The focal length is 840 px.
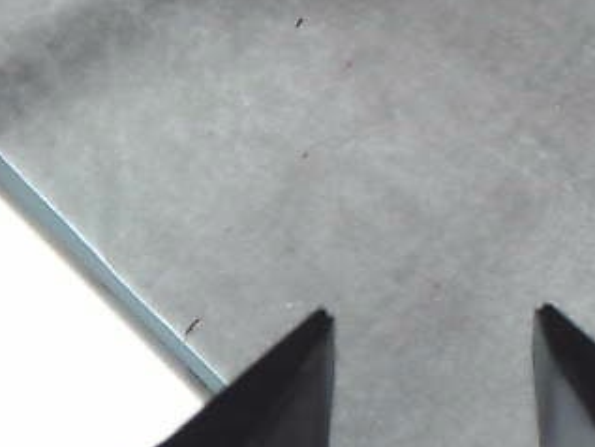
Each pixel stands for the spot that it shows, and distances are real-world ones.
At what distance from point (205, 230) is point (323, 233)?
65 millimetres

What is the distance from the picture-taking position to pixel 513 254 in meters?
0.331

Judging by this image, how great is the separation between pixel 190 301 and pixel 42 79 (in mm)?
188

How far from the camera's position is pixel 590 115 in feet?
1.092

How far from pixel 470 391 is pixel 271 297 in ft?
0.334

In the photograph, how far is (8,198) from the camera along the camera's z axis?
19.33 inches

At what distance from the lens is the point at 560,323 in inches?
4.38

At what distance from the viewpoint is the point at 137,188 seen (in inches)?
17.51

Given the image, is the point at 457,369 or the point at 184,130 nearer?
the point at 457,369

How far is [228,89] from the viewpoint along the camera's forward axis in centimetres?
43.9

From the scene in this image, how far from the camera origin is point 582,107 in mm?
336

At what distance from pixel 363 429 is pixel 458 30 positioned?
179 mm

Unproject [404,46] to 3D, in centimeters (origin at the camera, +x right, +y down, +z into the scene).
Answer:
(5.0, -8.4, 39.2)

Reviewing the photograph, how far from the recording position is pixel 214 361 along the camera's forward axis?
0.387 meters

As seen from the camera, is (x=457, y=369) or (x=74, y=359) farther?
(x=74, y=359)

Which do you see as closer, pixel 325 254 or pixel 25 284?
pixel 325 254

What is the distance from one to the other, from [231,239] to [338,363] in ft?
0.277

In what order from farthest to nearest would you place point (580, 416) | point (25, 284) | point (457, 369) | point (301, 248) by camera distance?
point (25, 284) > point (301, 248) > point (457, 369) > point (580, 416)

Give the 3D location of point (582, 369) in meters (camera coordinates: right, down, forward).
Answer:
(0.033, 0.017, 0.098)

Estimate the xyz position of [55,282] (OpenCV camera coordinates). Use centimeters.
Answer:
(-11.8, 2.8, 45.0)

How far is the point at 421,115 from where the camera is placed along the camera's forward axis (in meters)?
0.374

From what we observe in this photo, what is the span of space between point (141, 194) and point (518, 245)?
200mm

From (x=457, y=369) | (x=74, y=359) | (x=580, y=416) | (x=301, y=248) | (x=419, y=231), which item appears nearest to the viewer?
(x=580, y=416)
